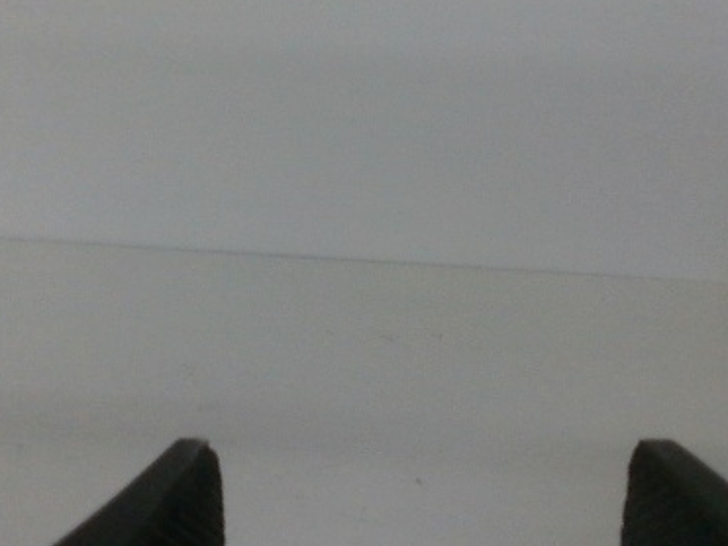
Estimate the distance between the camera and the spot at pixel column 617, row 197.
About 62.7 centimeters.
What distance separates the spot at pixel column 715, row 354 from the spot at pixel column 703, row 468?
About 52.0 centimeters.
What's the depth to the spot at pixel column 418, row 50?
About 58.3 centimeters.
Checking: how far is the spot at pixel column 148, row 423 from my camera right now?
About 52.9 centimeters.
How far is the spot at pixel column 418, row 50 located from the spot at pixel column 156, row 48?
About 17.6 centimeters.
